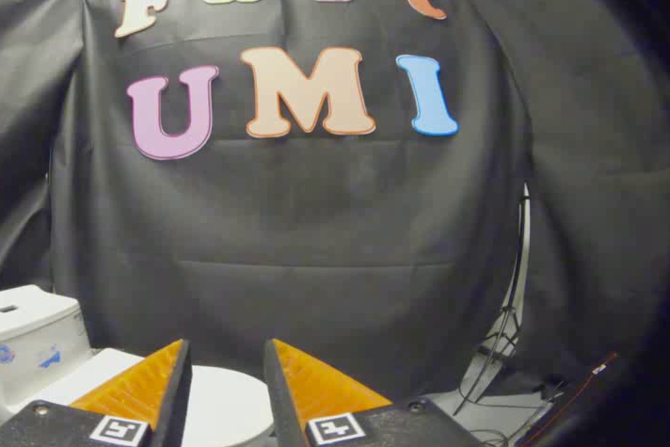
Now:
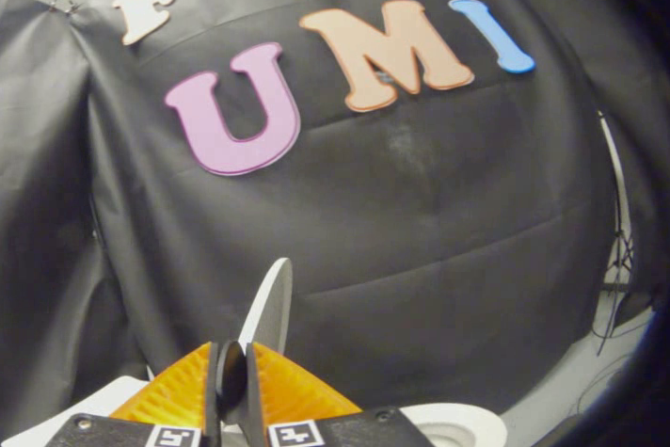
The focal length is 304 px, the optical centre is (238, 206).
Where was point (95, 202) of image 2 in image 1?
[53, 153]
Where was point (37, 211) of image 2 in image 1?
[13, 153]
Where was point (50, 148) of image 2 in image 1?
[33, 108]
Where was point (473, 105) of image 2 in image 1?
[365, 153]
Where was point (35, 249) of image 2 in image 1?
[3, 180]
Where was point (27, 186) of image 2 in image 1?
[12, 134]
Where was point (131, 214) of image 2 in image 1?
[76, 170]
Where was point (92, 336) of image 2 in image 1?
[22, 249]
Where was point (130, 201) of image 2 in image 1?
[78, 161]
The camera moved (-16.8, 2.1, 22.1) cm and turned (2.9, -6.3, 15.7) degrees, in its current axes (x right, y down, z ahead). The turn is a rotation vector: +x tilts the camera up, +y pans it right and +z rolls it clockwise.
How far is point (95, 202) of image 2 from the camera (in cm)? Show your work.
Match in image 1: (53, 153)
Lens distortion: too large to triangulate
Estimated depth ≈ 66.6 cm
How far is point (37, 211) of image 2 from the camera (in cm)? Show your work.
Match in image 1: (13, 153)
Lens distortion: too large to triangulate
Estimated depth ≈ 53.6 cm
